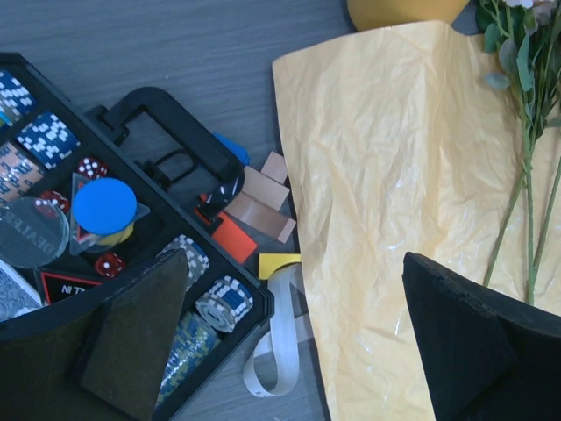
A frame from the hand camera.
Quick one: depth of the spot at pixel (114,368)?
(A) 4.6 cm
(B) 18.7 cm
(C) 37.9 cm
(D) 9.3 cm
D

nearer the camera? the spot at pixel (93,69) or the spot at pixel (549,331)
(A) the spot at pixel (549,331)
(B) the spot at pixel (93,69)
A

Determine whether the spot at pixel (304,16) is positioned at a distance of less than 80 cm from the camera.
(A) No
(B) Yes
B

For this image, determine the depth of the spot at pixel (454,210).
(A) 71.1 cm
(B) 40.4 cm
B

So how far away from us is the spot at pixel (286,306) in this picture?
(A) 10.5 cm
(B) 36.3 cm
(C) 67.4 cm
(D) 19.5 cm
B

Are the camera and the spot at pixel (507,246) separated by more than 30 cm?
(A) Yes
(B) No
A

